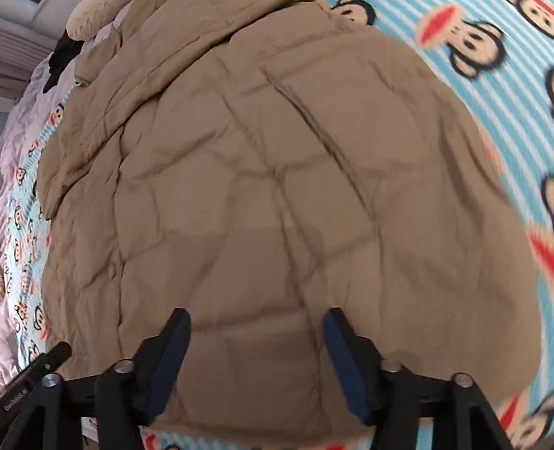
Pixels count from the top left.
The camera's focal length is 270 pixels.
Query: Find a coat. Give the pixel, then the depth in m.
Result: 285,176, 0.149 metres
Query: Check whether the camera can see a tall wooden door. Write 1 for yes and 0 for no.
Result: 0
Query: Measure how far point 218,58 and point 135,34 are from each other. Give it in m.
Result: 0.198 metres.
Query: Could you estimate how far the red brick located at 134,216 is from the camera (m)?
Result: Can't see any red brick.
